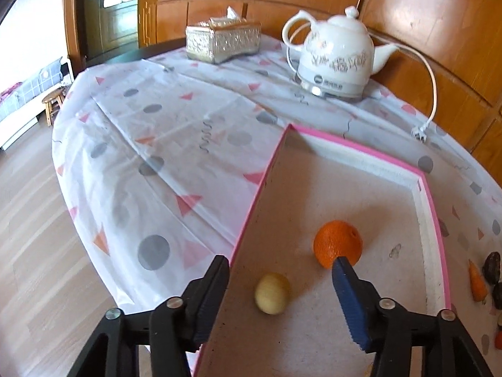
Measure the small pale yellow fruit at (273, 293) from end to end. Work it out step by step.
Real size ≈ 2.3 cm
Opposite edges: (254, 293), (290, 293)
Size in pixels = 290 − 254 = 36 px
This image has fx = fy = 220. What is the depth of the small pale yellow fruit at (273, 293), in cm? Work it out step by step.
Distance from the camera = focal length × real size ÷ size in pixels = 220 × 2.3 ÷ 36 = 14.1 cm
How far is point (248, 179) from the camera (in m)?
0.223
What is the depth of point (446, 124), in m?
0.382
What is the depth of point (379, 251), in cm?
19.3
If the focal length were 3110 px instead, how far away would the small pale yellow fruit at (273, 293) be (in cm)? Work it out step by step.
Distance from the camera = focal length × real size ÷ size in pixels = 3110 × 2.3 ÷ 36 = 198.7 cm
